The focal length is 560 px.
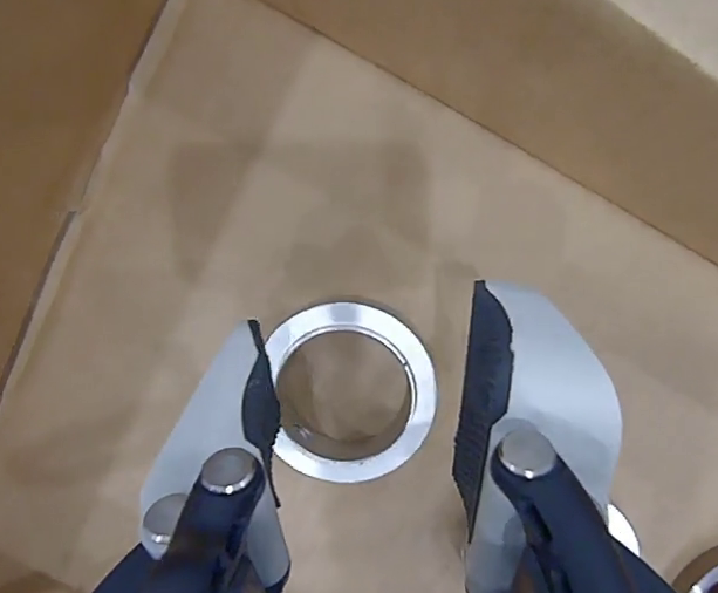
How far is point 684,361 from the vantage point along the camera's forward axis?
0.501 ft

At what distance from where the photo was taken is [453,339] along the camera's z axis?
15.9cm

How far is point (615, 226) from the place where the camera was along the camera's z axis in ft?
0.497

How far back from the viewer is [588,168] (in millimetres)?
139

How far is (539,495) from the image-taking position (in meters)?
0.079

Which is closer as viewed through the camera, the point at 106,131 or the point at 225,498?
the point at 225,498

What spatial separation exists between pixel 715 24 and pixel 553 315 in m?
0.056

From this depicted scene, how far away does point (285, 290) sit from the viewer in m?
0.163

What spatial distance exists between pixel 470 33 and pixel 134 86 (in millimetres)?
95

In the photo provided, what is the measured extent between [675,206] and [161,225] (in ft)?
0.448

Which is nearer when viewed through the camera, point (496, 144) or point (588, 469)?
point (588, 469)

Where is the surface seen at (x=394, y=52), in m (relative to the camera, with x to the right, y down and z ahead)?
(0.007, -0.059, 0.140)

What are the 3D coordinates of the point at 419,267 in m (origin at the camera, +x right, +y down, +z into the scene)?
(0.015, -0.007, 0.158)

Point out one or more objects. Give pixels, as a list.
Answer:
- metal ring (355,465)

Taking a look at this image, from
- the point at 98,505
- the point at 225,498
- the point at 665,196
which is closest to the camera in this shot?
the point at 225,498

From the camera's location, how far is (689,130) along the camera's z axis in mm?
102

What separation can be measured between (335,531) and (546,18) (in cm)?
14.7

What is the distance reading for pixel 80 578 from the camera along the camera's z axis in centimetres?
17.5
